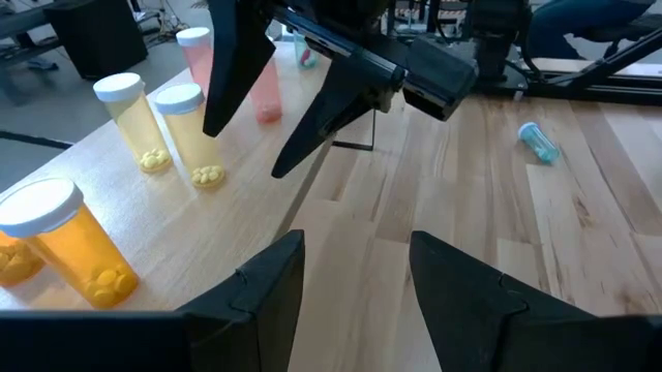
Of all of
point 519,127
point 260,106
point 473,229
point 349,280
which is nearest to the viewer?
point 260,106

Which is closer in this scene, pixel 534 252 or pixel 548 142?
pixel 534 252

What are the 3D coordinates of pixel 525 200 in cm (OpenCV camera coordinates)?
(22.7, 1.4, 39.2)

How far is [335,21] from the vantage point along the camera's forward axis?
19.0cm

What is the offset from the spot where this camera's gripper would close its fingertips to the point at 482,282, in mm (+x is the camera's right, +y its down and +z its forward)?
(22, 1, -38)

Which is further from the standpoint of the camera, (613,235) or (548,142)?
(548,142)

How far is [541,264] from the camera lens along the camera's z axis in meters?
0.327

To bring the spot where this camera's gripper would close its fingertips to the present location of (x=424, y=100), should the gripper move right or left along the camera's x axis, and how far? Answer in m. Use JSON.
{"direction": "right", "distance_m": 0.041}

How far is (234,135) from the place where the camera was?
26.1 centimetres

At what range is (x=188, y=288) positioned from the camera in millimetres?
157

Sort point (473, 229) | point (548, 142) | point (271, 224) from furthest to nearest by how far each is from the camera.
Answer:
point (548, 142)
point (473, 229)
point (271, 224)

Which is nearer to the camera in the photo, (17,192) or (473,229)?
(17,192)

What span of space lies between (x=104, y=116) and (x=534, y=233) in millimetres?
2697

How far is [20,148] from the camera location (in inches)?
80.65

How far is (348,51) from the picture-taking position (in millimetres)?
189

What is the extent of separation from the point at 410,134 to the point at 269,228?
0.370m

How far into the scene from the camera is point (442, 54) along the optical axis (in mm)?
172

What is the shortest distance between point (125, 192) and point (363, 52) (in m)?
0.173

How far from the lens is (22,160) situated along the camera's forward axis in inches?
76.50

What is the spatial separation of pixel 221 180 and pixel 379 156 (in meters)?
0.289

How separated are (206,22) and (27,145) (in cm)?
225.0

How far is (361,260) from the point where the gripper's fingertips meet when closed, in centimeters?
23.9

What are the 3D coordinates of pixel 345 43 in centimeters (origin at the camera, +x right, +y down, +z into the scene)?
(0.7, -8.2, 19.0)

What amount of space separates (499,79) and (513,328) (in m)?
0.620

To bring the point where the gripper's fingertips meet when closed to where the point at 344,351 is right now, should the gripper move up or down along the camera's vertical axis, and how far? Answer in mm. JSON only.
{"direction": "down", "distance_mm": 115}

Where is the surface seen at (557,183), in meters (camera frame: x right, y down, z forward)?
(0.278, -0.007, 0.412)

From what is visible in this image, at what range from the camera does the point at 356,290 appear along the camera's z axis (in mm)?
315
